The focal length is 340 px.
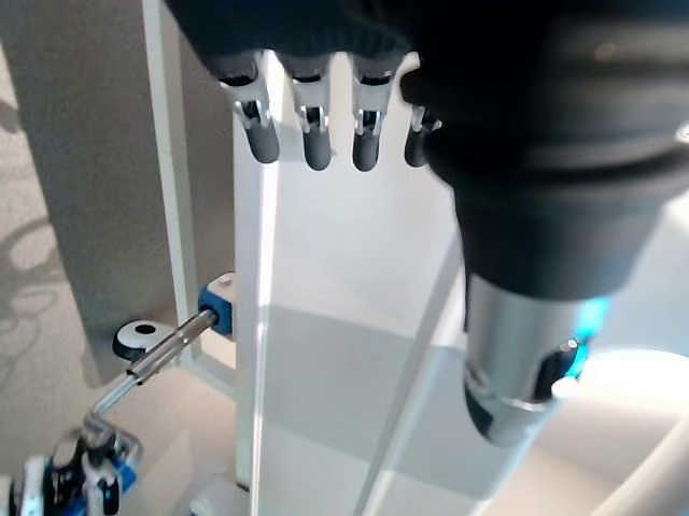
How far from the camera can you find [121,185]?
575 millimetres

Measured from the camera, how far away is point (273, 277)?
22.0 cm

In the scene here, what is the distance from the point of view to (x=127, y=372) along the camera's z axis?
0.263 metres

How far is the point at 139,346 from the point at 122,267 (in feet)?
0.490

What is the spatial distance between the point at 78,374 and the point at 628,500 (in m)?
0.786

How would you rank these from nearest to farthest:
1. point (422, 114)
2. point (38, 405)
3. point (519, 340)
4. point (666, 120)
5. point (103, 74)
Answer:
point (666, 120) → point (519, 340) → point (422, 114) → point (103, 74) → point (38, 405)

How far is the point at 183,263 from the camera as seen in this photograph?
53.4 cm

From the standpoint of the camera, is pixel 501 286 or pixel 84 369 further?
pixel 84 369

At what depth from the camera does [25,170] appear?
18.28 inches

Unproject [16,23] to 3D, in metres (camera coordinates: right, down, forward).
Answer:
(-0.417, -0.316, 0.402)

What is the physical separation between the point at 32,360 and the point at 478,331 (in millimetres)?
738

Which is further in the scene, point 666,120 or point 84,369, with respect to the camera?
point 84,369

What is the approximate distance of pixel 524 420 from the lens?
0.254 feet

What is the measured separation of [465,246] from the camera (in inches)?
2.54

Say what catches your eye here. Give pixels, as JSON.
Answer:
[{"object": "crank rod", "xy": [163, 348]}]

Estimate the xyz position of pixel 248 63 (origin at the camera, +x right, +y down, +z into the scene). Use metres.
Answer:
(-0.030, -0.061, 0.097)

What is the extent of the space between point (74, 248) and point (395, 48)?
0.663 m

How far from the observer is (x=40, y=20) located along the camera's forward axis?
0.422 meters
